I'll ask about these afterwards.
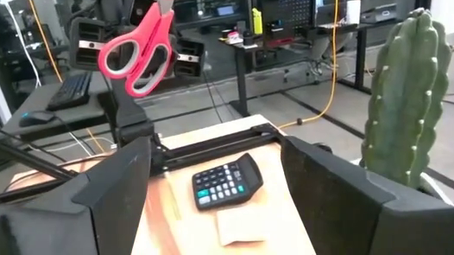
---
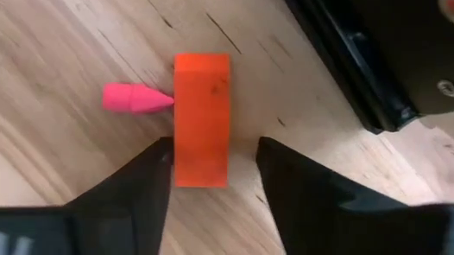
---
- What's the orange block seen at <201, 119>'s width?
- 20 mm
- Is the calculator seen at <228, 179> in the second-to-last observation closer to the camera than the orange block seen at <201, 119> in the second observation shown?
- Nope
